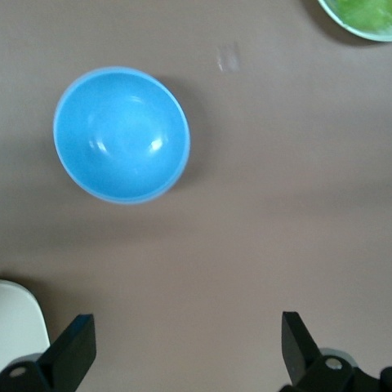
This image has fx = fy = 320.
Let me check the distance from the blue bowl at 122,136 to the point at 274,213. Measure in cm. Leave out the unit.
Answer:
21
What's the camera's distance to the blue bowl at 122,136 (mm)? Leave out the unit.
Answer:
371
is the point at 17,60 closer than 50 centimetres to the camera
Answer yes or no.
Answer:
Yes
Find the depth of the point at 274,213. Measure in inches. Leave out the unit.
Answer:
16
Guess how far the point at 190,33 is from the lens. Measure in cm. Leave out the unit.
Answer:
35
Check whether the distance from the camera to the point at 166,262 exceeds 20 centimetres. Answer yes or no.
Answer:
Yes
